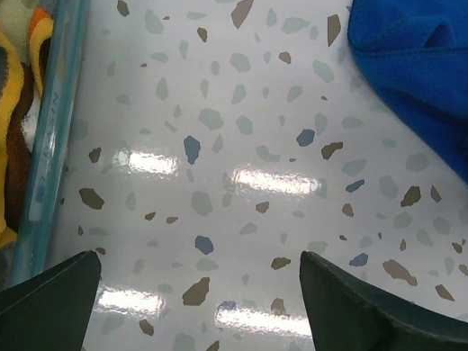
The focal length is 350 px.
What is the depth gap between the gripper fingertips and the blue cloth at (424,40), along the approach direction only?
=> approximately 16.5 cm
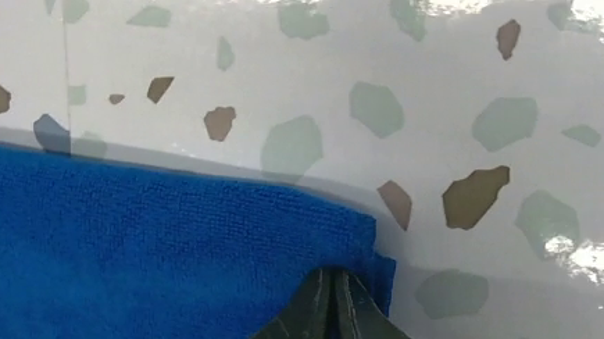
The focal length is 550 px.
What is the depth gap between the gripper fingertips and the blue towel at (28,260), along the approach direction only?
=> approximately 1.9 cm
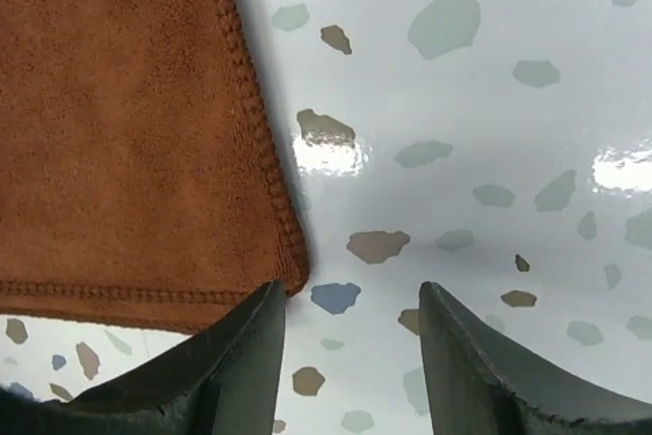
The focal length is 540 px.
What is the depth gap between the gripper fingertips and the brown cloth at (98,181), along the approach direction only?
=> approximately 5.0 cm
